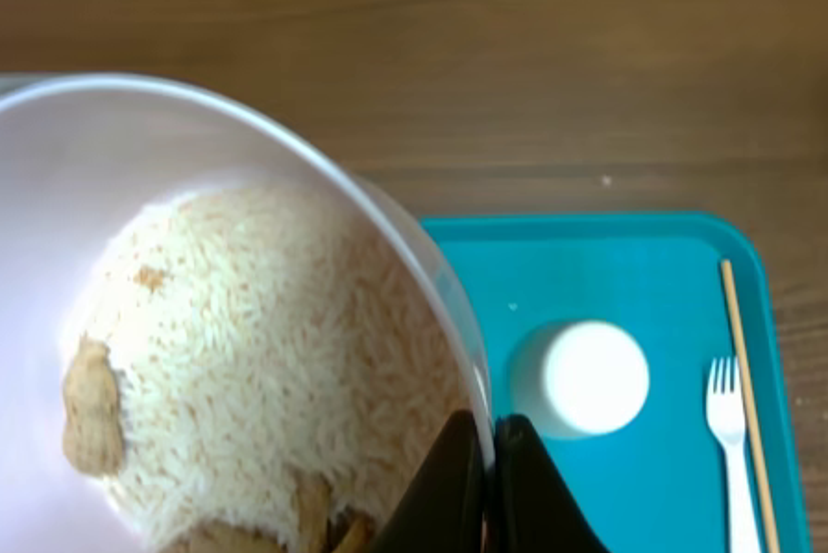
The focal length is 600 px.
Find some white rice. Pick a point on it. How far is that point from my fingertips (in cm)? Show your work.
Where the fingertips would meet: pixel (484, 440), depth ≈ 9.5 cm
White rice: pixel (285, 363), depth ≈ 11.7 cm
Ahead = object depth - fingertip depth = 11.7 - 9.5 = 2.2 cm
Right of the fingertips ≈ -3.9 cm
Down from the fingertips ≈ -0.7 cm
Straight-line distance = √(ahead² + right² + down²) = √(2.2² + (-3.9)² + (-0.7)²) = 4.5 cm
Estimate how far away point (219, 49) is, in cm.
43.8
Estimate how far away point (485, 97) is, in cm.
44.6
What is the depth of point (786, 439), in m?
0.38
